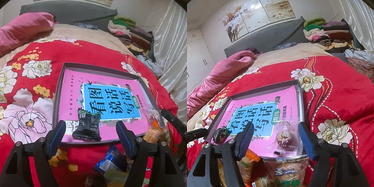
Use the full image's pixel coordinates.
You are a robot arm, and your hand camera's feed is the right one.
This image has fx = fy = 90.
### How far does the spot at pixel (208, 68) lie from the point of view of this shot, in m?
1.983 meters

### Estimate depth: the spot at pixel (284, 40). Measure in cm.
168.7 centimeters

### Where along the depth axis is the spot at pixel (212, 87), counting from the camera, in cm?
61.7 centimeters

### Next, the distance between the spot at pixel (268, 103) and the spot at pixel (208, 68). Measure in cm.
291.1 centimeters

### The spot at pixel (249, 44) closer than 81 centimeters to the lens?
no

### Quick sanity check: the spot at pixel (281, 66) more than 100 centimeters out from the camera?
no

